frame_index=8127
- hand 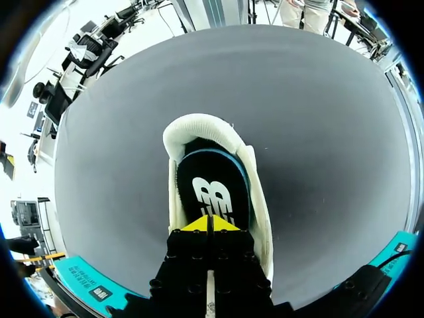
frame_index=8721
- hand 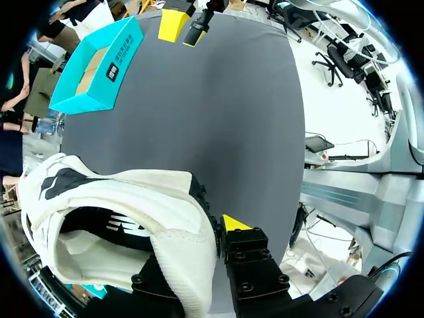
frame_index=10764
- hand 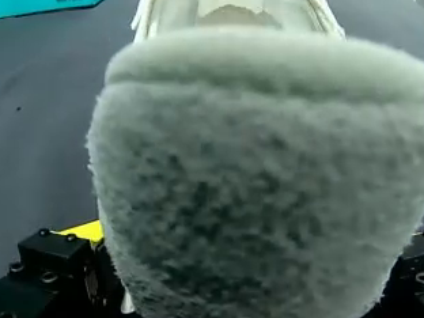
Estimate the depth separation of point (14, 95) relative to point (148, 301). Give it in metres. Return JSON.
{"estimate_m": 0.147}
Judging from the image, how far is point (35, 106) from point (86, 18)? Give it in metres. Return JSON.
{"estimate_m": 0.197}
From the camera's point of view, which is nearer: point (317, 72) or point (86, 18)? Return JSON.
{"estimate": "point (317, 72)"}
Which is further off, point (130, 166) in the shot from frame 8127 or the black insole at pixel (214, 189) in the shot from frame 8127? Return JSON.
{"estimate": "point (130, 166) in the shot from frame 8127"}
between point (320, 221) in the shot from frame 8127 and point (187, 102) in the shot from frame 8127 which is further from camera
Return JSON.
{"estimate": "point (187, 102) in the shot from frame 8127"}
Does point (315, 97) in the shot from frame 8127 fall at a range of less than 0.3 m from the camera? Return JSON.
{"estimate": true}
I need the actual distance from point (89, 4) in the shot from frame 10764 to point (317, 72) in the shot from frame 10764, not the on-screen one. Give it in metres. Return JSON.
{"estimate_m": 0.432}
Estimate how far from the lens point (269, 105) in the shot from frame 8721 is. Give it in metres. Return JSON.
{"estimate_m": 0.394}
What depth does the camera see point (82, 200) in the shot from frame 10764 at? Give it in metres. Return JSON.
{"estimate_m": 0.145}
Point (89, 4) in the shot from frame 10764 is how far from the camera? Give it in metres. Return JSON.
{"estimate_m": 0.355}
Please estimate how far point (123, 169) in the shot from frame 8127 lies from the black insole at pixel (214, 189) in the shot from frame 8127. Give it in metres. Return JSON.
{"estimate_m": 0.207}
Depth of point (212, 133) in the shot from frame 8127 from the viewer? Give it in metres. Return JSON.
{"estimate_m": 0.082}
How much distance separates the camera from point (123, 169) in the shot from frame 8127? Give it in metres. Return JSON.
{"estimate_m": 0.226}
